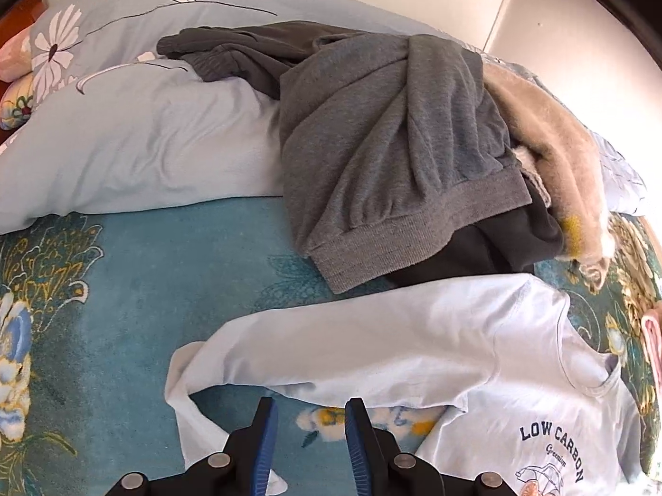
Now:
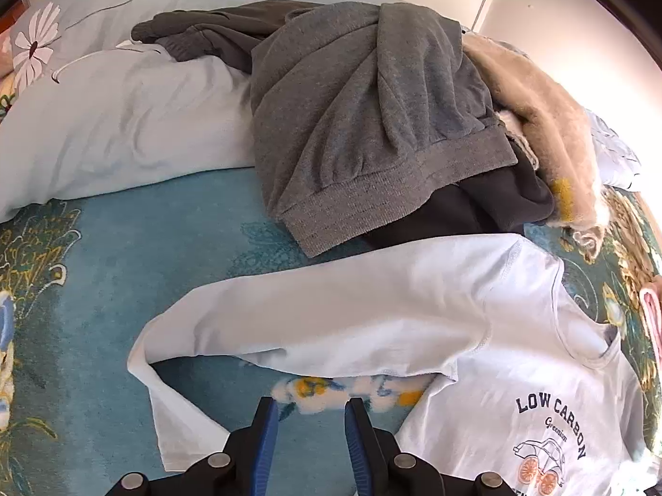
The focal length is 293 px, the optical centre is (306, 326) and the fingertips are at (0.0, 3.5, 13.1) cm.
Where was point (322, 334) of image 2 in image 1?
[347, 369]
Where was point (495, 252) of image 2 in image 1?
[507, 290]
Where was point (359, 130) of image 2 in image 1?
[388, 172]
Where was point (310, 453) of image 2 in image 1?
[331, 477]
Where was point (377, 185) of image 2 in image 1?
[403, 228]
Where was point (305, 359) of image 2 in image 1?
[330, 392]
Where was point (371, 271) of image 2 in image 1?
[391, 309]
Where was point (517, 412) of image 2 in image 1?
[521, 440]
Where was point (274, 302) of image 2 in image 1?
[302, 336]
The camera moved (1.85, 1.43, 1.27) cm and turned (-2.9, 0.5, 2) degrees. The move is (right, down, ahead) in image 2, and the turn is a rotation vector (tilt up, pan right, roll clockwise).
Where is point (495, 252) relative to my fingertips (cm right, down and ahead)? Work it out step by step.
In image 1: (507, 290)
Lens distortion: too large to triangulate
Estimated depth ≈ 21.1 cm
Right of the camera ≈ 16.5 cm
Down from the camera ≈ -6.5 cm
From the fingertips = (right, down, depth) − fingertips = (16.5, -6.5, 21.1) − (0.0, 3.5, 13.1) = (16.5, -10.0, 8.0) cm
Is that point where the fingertips would close? no
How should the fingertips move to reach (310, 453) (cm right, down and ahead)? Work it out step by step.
In image 1: (331, 477)
Lens distortion: too large to triangulate
Estimated depth ≈ 20.5 cm
Right of the camera ≈ 0.3 cm
Down from the camera ≈ 9.5 cm
From the fingertips = (right, down, depth) − fingertips = (0.3, 9.5, 20.5) − (0.0, 3.5, 13.1) = (0.3, 6.0, 7.4) cm
Is that point where the fingertips would close? no
